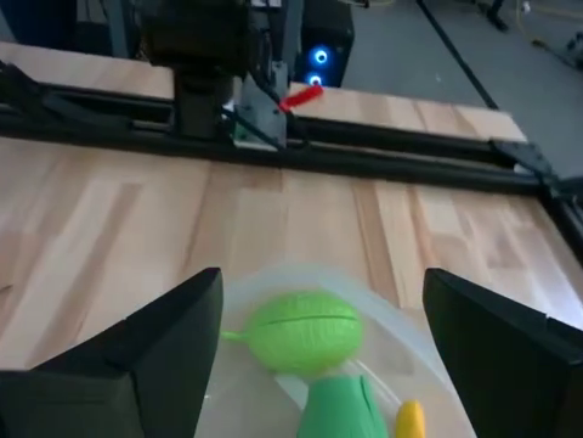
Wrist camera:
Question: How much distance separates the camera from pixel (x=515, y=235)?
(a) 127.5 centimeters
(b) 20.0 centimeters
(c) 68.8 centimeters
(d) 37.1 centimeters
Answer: d

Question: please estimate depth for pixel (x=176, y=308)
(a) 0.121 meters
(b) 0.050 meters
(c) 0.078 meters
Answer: c

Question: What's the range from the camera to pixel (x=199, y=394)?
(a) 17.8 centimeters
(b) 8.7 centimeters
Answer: b

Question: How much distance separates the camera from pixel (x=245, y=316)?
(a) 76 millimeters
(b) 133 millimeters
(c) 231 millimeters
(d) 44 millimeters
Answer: c

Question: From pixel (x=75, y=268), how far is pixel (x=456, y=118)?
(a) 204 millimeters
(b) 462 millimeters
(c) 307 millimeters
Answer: b

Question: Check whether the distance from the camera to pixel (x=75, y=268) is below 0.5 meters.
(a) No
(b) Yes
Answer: b

